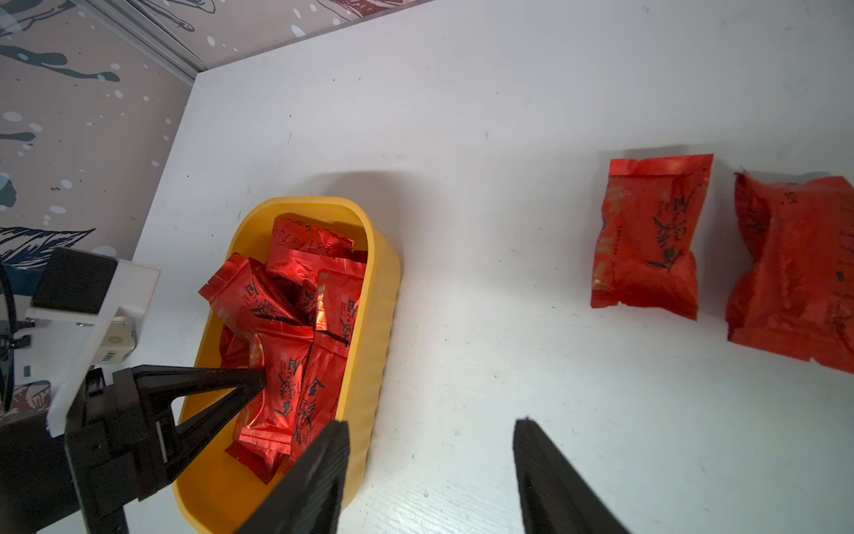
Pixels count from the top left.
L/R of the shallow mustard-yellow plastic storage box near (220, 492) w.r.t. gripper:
left
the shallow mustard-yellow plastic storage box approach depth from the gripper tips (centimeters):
7.4
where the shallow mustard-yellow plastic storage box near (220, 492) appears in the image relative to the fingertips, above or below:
below
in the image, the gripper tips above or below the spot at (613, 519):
above
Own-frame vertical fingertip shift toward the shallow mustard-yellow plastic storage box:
down
